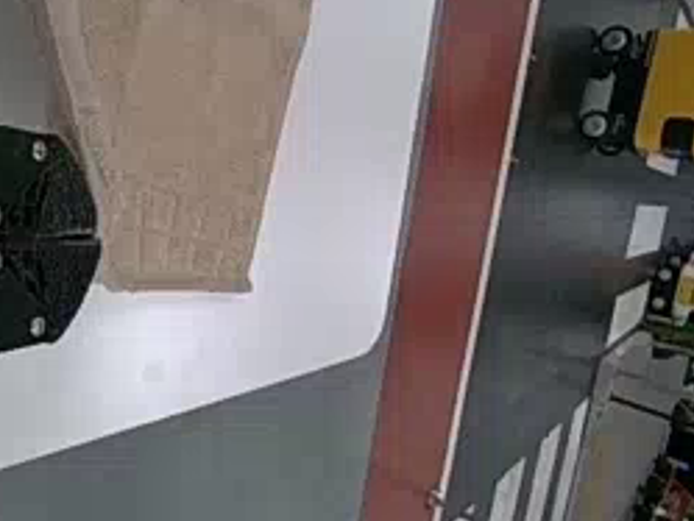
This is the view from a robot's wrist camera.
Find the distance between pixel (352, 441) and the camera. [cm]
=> Estimated at 240.6 centimeters.
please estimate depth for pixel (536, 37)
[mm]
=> 3073 millimeters.
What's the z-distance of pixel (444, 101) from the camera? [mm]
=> Looks like 2418 millimeters.
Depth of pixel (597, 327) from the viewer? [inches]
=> 232.6 inches or so.
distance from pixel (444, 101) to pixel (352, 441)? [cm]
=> roughly 139.0 centimeters
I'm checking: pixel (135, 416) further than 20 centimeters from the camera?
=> yep
